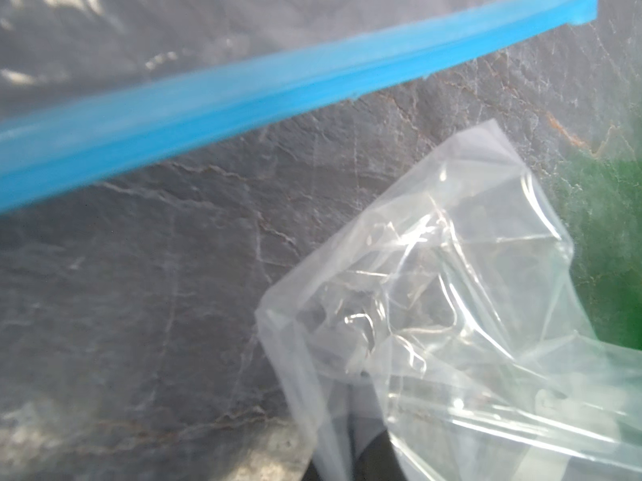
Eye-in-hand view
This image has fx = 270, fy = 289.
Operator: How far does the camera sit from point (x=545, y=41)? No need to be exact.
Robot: Looks like 16 cm.
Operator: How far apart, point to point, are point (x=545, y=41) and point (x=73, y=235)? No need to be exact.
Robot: About 25 cm, straight-line.
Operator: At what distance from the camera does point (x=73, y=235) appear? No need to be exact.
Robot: About 7 cm from the camera.
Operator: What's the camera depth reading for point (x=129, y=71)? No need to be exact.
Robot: Around 8 cm.
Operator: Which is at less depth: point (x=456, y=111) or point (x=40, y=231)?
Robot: Pretty sure it's point (x=40, y=231).
